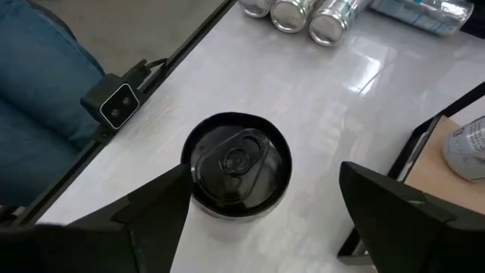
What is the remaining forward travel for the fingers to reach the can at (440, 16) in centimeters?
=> 31.2
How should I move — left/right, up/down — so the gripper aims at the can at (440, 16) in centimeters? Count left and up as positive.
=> [-28.9, 9.7]
